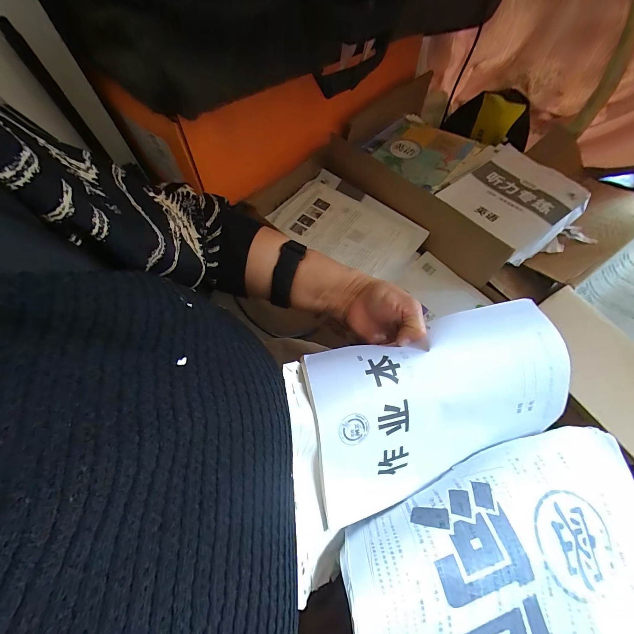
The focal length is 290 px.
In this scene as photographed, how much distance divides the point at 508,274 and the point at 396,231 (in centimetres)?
24.9

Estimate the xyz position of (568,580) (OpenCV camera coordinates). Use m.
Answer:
(0.212, 0.223, 0.248)

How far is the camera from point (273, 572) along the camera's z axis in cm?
16.9

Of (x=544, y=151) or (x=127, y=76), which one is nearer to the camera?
(x=127, y=76)

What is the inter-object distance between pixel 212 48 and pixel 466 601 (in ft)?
1.81

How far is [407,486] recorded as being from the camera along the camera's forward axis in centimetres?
30.3

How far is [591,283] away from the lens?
636 mm

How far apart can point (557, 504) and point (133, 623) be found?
0.34 m

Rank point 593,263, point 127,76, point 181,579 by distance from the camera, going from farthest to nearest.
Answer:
point 593,263 > point 127,76 > point 181,579

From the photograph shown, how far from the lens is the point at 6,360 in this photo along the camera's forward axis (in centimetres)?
12.0

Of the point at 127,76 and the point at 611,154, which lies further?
the point at 611,154

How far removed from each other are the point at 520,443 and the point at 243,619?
1.012 ft

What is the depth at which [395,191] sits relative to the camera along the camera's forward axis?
2.211 ft

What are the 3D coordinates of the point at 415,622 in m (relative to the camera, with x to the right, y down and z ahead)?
(0.074, 0.230, 0.221)

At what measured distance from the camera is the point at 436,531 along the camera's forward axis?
0.25 meters

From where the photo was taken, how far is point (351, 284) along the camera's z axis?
0.34 metres

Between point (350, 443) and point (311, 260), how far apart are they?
0.20m

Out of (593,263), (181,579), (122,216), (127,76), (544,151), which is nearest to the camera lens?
(181,579)

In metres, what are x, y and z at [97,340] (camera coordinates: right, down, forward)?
(-0.106, 0.011, 0.142)

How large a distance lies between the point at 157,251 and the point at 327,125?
698mm

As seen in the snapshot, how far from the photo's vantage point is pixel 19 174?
0.451 ft

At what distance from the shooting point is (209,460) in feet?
0.53

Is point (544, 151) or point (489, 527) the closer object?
point (489, 527)
